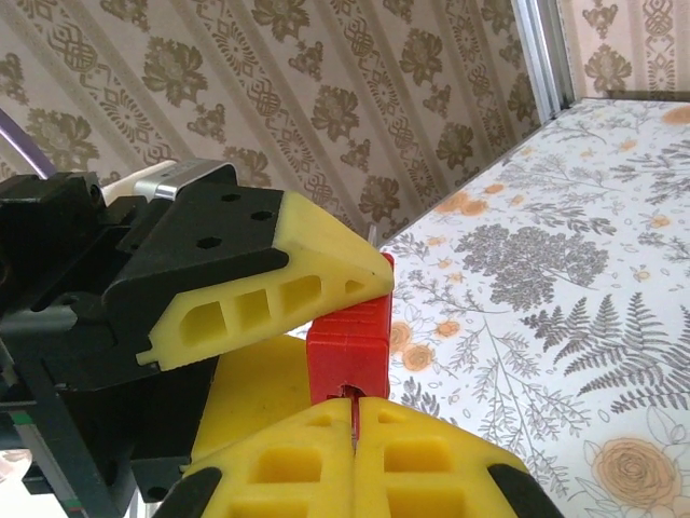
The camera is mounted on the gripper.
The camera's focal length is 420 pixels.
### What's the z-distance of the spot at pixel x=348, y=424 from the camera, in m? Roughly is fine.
0.08

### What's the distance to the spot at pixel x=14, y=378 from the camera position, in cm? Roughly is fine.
9

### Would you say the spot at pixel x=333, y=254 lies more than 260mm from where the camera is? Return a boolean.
false

